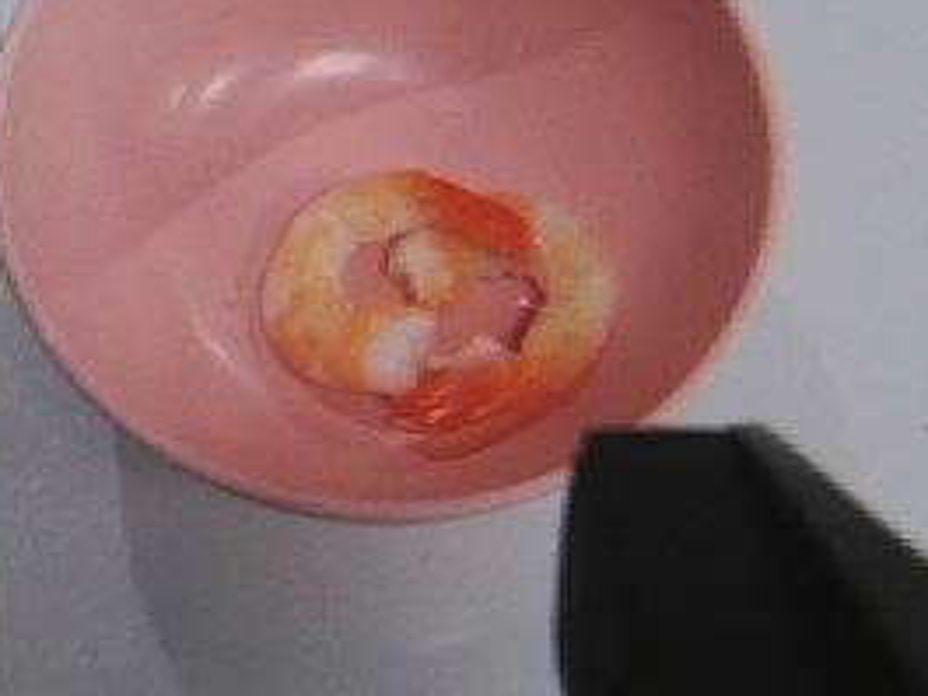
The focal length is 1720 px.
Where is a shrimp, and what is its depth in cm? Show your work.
Pixel: (351, 344)
Endpoints: (298, 373), (452, 183)
Apparent size = sqrt((452 - 298)**2 + (373 - 183)**2) = 245 px
Actual size ~ 4.7 cm
Depth = focal length * actual size / apparent size = 1720 * 4.7 / 245 = 33.0 cm
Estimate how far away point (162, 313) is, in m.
0.323
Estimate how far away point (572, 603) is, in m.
0.112
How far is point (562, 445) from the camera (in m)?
0.284
